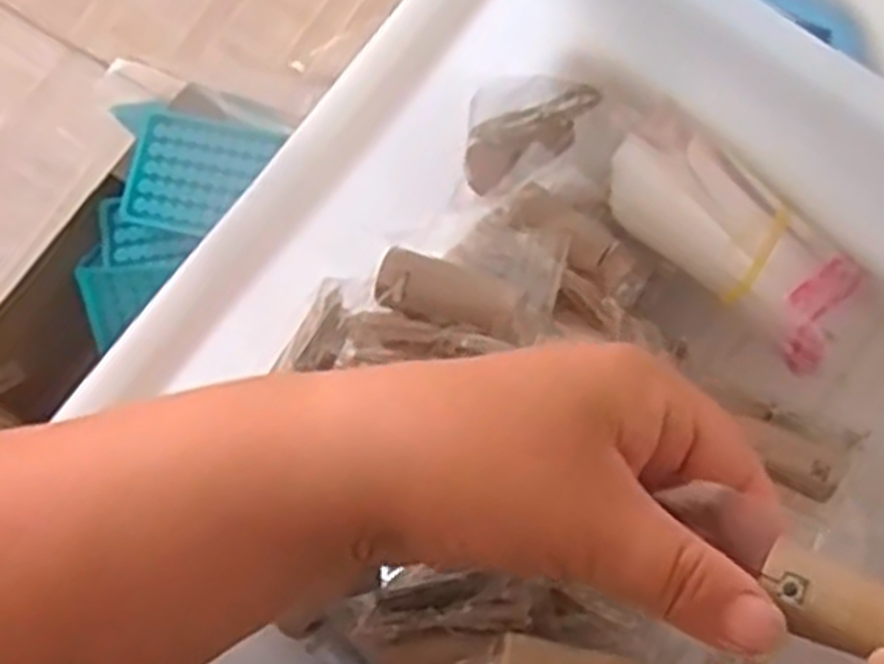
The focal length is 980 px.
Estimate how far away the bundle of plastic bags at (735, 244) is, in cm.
37.1
